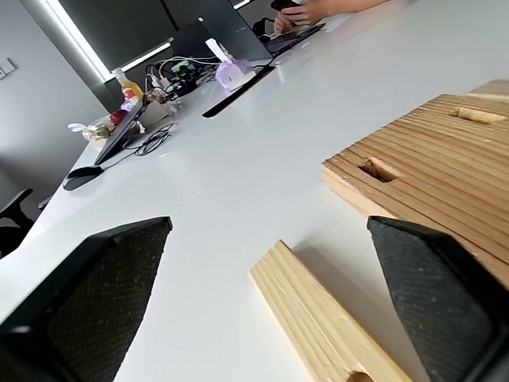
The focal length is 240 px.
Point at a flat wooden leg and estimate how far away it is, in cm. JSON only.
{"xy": [326, 317], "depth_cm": 12.7}
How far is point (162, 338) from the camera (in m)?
0.186
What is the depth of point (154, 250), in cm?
8.6
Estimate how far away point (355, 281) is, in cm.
15.5
